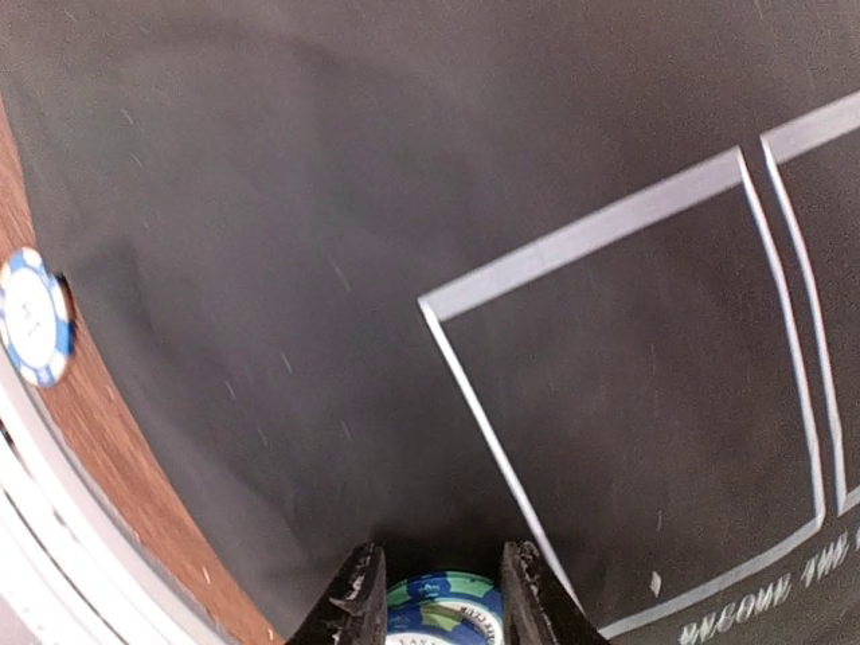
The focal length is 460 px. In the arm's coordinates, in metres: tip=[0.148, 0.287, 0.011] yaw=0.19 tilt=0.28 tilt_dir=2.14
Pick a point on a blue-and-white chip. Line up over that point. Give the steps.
Blue-and-white chip: pixel (43, 348)
Where the gripper would land: (443, 564)
Error right in the image ≈ -0.115 m
Error up in the image ≈ 0.047 m
Image right, in the arm's axes = (cos(yaw), sin(yaw)) = (cos(0.19), sin(0.19)) = (0.982, 0.189)
Image up, in the arm's axes = (-sin(yaw), cos(yaw)) = (-0.189, 0.982)
Move = error right * image right + error up * image up = -0.115 * (0.982, 0.189) + 0.047 * (-0.189, 0.982) = (-0.122, 0.024) m
New position = tip + move = (0.148, 0.287) + (-0.122, 0.024) = (0.026, 0.311) m
Length of the move = sqrt((-0.122)^2 + 0.024^2) = 0.124 m
Lined up before moving (within 0.02 m)? 0.124 >= 0.02, so no
